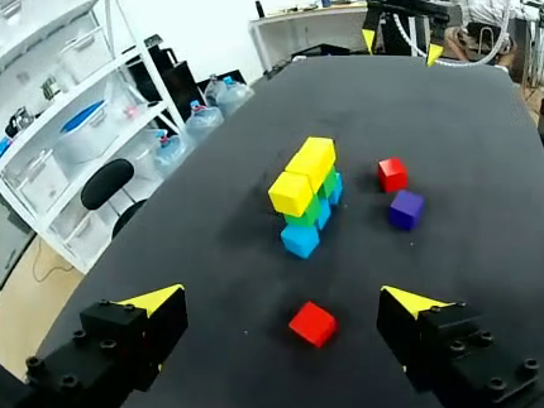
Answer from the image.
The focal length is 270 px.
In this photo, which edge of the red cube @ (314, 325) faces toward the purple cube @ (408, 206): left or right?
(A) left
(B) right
B

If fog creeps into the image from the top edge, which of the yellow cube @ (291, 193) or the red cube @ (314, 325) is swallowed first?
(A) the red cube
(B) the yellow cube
B

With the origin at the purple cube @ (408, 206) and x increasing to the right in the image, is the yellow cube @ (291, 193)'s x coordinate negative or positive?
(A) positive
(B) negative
B

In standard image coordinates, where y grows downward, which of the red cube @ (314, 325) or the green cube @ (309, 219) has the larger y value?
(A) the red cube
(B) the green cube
A

